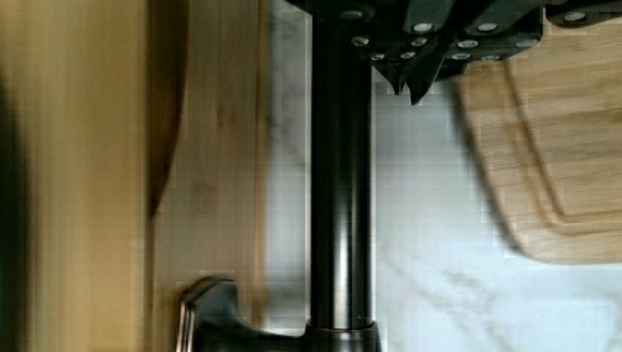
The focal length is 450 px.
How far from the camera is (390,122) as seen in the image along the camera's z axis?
228 mm

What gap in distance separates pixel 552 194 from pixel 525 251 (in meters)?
0.029

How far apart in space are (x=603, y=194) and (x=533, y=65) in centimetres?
6.6

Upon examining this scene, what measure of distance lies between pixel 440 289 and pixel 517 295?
0.114 ft

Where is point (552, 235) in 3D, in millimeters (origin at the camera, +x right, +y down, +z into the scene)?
(107, 29, 208)

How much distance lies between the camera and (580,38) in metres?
0.209

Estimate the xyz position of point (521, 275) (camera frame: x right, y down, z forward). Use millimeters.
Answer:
(96, 49, 214)

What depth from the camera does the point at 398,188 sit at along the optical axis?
22.6cm

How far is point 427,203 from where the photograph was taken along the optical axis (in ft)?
0.733

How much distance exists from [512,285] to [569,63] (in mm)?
106

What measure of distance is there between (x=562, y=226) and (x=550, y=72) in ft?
0.233

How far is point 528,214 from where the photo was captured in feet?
0.690

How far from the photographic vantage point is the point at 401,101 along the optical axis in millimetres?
228

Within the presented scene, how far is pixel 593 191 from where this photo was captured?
0.205 metres

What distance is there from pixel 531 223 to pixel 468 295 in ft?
0.148

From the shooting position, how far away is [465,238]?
0.220m

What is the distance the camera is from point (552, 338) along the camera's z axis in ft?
0.690

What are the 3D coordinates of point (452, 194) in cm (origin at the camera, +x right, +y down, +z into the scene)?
(6.6, 1.1, 22.2)
